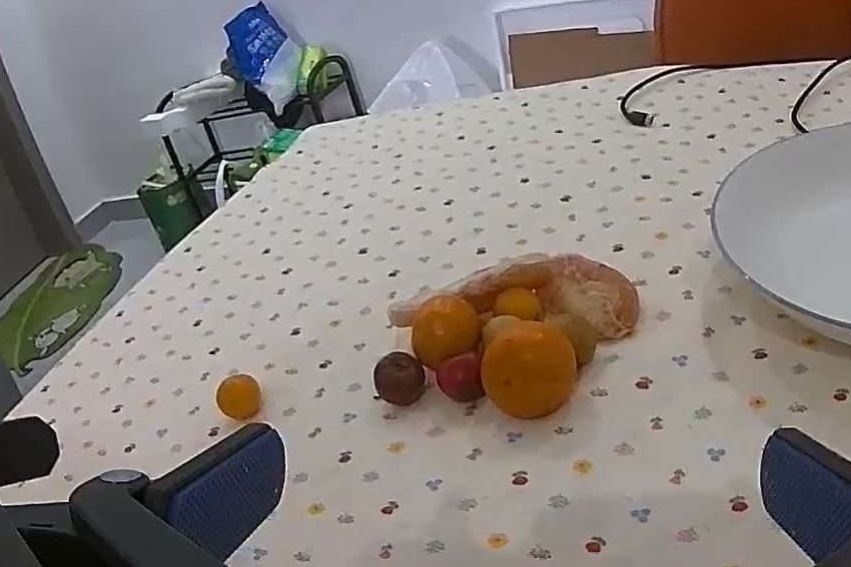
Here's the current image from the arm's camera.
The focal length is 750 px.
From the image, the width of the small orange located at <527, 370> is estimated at 4.1 centimeters.
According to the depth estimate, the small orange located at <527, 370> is 31.4 centimeters from the camera.
